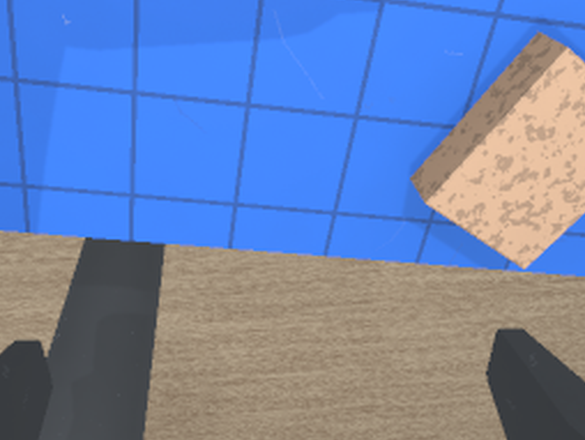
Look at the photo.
The camera sees the surface at (353,406) at a depth of one hundred sixty-one centimetres.
The straight-line distance between the surface at (468,196) and the surface at (302,319) is one hundred twenty-six centimetres.
The estimated depth of the surface at (390,100) from the camera is twenty-two centimetres.
The box at (535,153) lies at roughly twenty-one centimetres from the camera.
Measured from the camera, the surface at (302,319) is one hundred forty-five centimetres away.
In camera coordinates, the surface at (553,344) has a depth of one hundred fifty-eight centimetres.
The z-distance from the camera to the surface at (284,104) is twenty-two centimetres.
The camera depth at the surface at (468,196) is twenty-two centimetres.
